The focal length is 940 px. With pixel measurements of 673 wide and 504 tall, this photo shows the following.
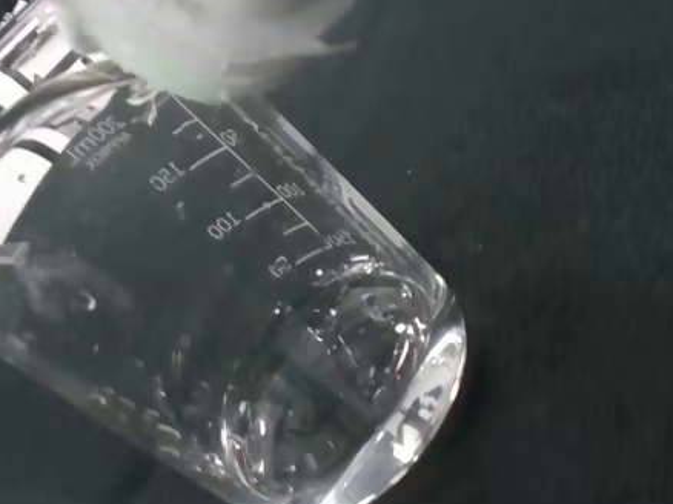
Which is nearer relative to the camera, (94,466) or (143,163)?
(143,163)

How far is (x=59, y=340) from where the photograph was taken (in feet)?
0.51

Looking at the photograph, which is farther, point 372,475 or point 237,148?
point 372,475

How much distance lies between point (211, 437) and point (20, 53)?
0.08m

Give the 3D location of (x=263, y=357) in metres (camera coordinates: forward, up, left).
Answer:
(0.170, -0.019, 0.013)

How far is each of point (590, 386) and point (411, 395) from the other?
1.41 inches

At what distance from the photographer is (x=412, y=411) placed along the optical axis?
180 millimetres

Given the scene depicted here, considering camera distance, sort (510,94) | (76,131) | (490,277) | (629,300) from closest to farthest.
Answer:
1. (76,131)
2. (629,300)
3. (490,277)
4. (510,94)

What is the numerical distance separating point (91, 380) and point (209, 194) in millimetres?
37

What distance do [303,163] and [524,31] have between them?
115mm

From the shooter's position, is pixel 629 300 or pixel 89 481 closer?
pixel 629 300

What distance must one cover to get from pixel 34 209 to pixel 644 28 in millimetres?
150

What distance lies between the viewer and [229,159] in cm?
15.6

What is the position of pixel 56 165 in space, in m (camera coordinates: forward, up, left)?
(0.138, 0.012, 0.040)

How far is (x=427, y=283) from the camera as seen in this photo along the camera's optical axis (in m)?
0.19

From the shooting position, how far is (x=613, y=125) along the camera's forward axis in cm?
20.5

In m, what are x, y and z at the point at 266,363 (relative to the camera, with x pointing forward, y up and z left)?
(0.171, -0.020, 0.013)

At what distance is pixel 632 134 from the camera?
19.9 centimetres

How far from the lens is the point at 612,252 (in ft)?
0.59

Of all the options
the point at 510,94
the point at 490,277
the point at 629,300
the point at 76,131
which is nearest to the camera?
the point at 76,131

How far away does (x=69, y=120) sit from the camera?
0.14 metres

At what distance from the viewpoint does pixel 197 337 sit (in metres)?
0.16

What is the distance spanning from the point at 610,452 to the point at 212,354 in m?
0.07
